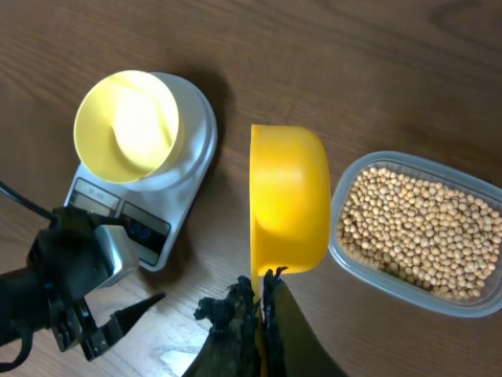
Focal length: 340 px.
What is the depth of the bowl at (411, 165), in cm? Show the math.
Physical size ≈ 12.3 cm
Edge pixels: (402, 299), (454, 169)
Size in pixels = √((454 - 402)² + (299 - 169)²) = 140 px
Distance = focal length × physical size / size in pixels = 340 × 12.3 / 140 = 29.9 cm
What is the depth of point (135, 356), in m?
0.402
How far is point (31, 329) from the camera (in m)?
0.274
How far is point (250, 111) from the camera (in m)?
0.411
